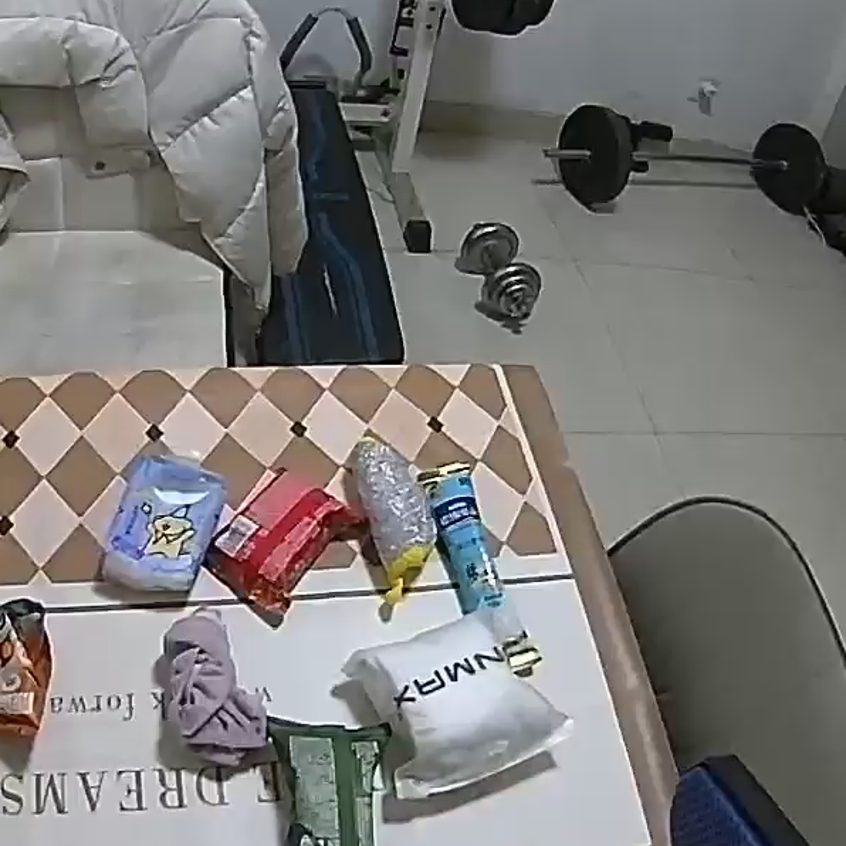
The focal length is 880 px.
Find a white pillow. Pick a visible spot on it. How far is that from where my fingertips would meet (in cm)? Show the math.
Where the fingertips would meet: pixel (313, 748), depth ≈ 12.9 cm
White pillow: pixel (442, 689), depth ≈ 55.7 cm
Ahead = object depth - fingertip depth = 55.7 - 12.9 = 42.8 cm
Right of the fingertips ≈ 8.8 cm
Down from the fingertips ≈ 8.1 cm
Straight-line distance = √(ahead² + right² + down²) = √(42.8² + 8.8² + 8.1²) = 44.4 cm
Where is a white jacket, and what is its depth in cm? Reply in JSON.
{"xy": [166, 61], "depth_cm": 114.4}
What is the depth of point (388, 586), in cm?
65.3
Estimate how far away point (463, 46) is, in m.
2.258
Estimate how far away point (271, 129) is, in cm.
122.6
